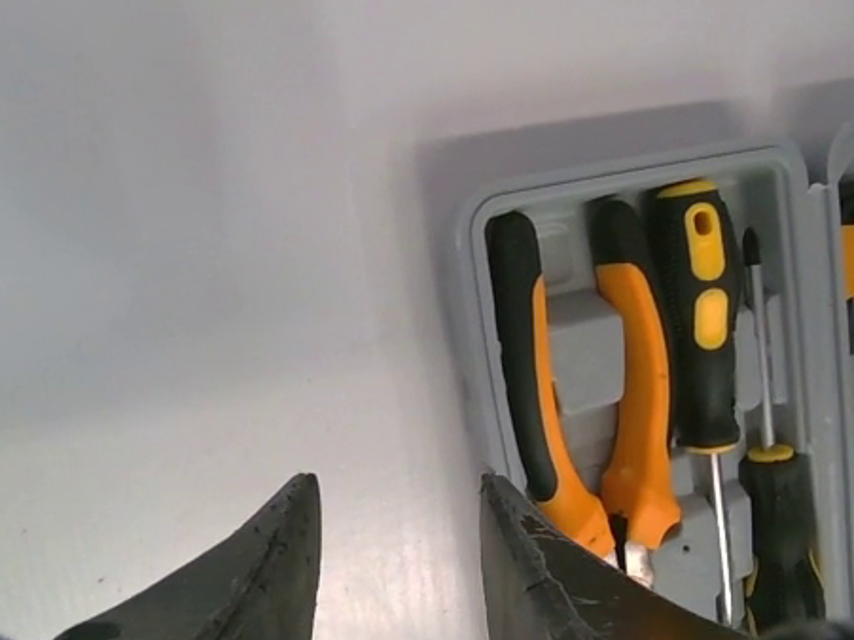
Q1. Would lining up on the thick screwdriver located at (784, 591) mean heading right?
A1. yes

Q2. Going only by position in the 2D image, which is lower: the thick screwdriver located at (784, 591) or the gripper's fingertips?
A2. the thick screwdriver located at (784, 591)

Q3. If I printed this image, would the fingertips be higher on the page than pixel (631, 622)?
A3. yes

